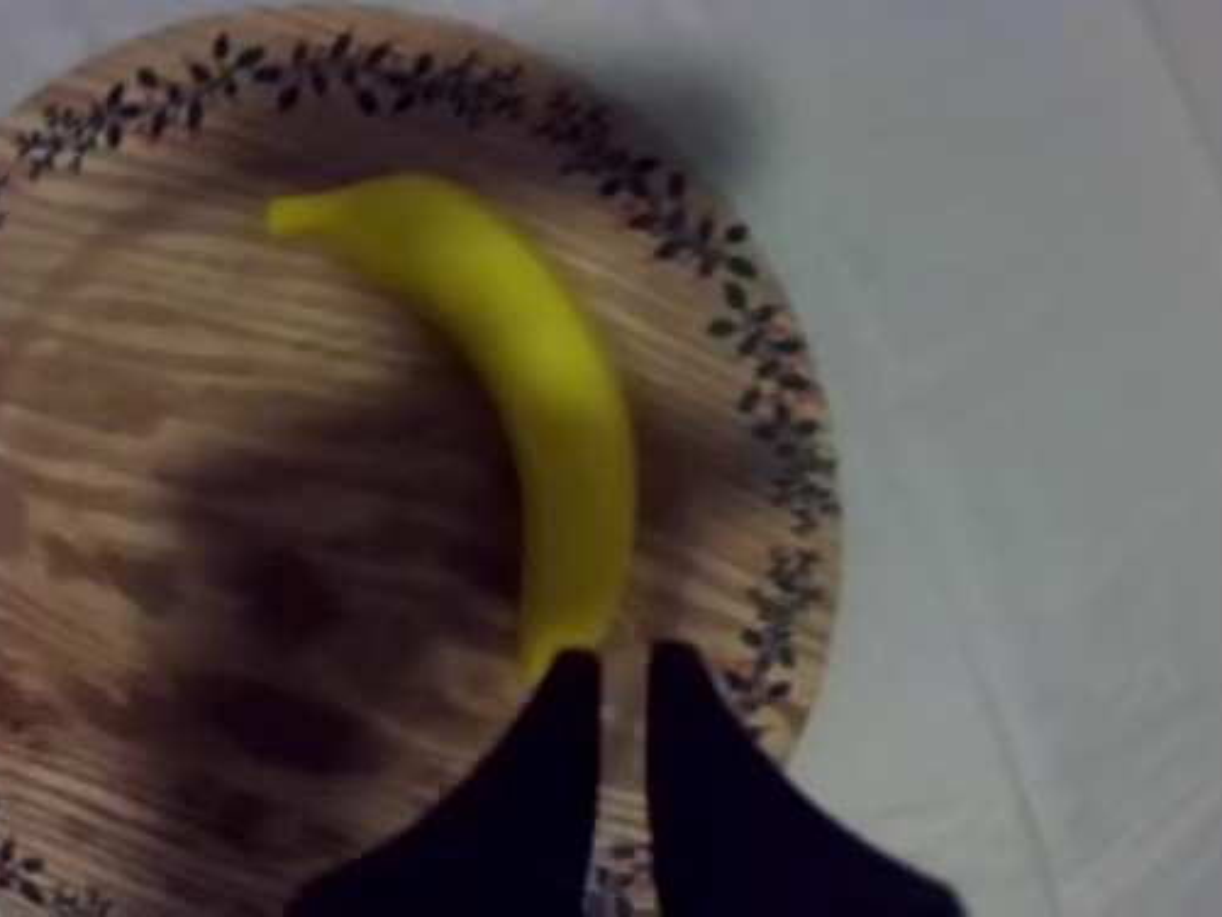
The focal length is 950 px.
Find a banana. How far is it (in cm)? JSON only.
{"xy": [520, 403], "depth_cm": 23.0}
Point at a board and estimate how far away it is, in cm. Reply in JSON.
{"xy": [84, 488], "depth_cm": 22.5}
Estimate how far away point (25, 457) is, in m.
0.219
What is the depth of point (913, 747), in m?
0.303
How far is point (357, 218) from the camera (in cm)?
22.6
